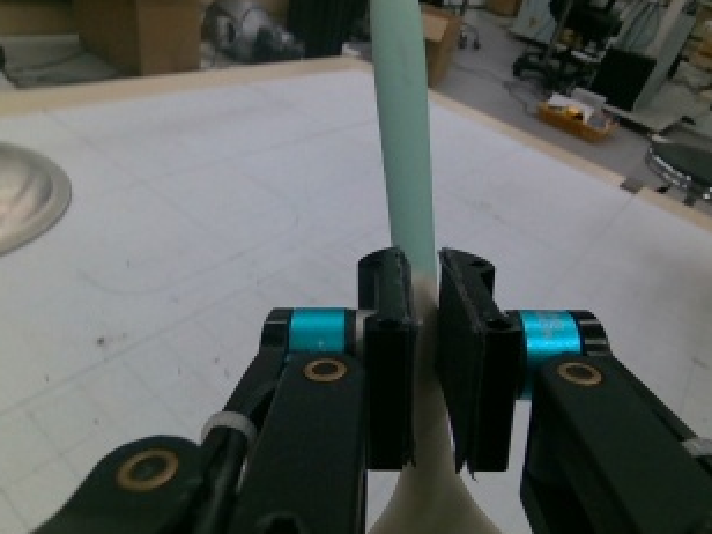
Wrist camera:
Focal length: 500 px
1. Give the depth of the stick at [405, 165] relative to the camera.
about 100 mm
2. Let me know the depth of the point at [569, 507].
about 67 mm
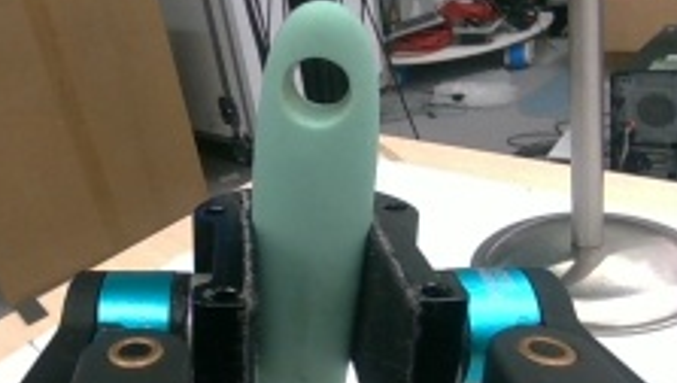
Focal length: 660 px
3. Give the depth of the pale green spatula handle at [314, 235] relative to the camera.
about 92 mm
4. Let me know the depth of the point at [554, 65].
about 3007 mm
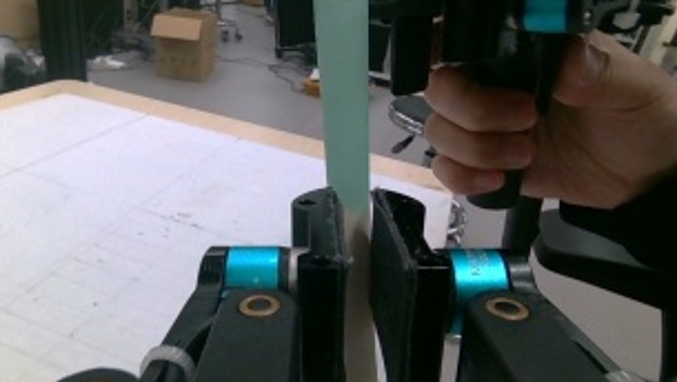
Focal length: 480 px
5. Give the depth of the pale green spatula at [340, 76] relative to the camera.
about 101 mm
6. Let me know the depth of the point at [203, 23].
about 2823 mm
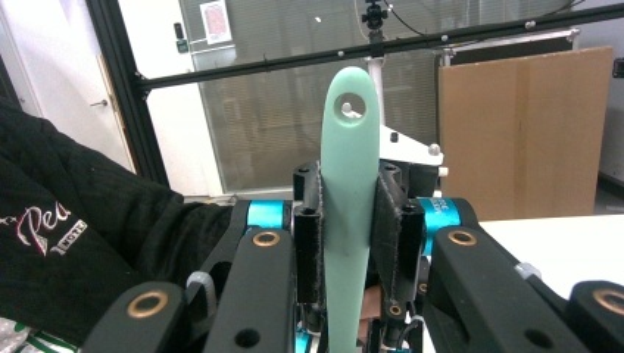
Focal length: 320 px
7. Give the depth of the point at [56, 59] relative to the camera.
about 2303 mm
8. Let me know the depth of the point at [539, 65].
about 1520 mm
